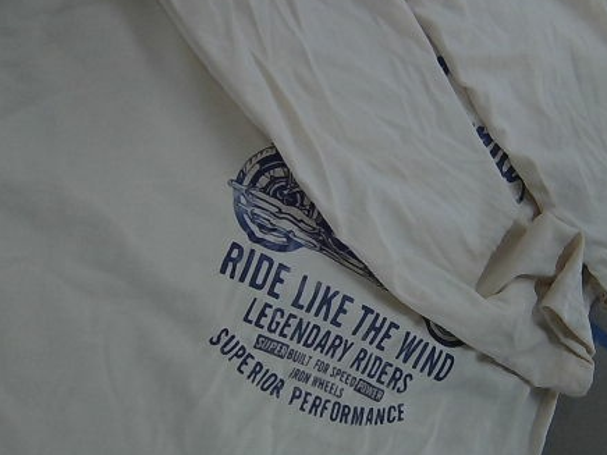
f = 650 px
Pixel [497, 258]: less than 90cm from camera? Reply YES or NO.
YES

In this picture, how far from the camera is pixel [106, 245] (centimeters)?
27.0

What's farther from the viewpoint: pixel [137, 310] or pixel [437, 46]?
pixel [437, 46]

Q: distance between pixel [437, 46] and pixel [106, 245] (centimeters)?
21.3

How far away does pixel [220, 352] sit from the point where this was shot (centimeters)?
29.8

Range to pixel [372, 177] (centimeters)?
33.6

